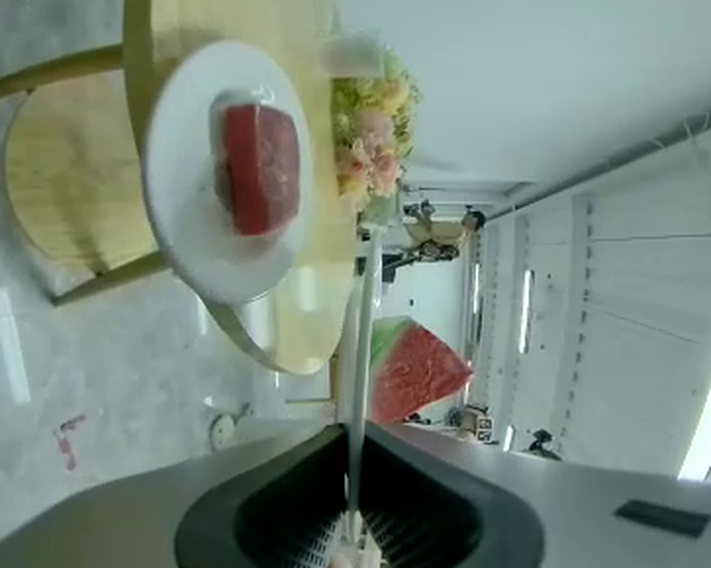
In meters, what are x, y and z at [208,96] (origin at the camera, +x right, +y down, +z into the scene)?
(-0.059, -0.077, 0.100)

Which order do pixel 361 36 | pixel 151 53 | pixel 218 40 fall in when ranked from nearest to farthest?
pixel 151 53
pixel 218 40
pixel 361 36

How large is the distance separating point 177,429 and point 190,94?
118.7cm

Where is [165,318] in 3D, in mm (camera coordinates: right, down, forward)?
(-649, 120, 899)

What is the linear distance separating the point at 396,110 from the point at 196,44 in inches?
15.22

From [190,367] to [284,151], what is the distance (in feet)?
3.710

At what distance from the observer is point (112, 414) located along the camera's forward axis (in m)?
0.665

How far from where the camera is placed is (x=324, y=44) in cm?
30.0

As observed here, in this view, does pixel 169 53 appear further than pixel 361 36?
No

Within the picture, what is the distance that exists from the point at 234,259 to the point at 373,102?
38.0 cm

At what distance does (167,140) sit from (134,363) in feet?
3.155

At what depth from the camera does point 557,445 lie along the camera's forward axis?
2994 millimetres

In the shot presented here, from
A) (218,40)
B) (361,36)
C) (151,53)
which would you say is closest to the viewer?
(151,53)

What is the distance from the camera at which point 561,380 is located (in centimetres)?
295.0

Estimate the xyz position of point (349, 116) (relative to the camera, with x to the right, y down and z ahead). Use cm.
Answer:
(-0.7, -23.8, 38.5)

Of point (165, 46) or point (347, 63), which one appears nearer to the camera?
point (165, 46)

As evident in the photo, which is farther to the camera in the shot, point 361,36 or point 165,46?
point 361,36

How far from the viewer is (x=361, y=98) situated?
0.392 meters

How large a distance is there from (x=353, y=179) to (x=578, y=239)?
10.940 ft

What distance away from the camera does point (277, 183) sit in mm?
138

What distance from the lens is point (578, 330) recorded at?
111.67 inches

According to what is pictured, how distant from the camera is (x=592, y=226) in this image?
8.499 feet

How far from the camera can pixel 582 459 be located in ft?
8.150
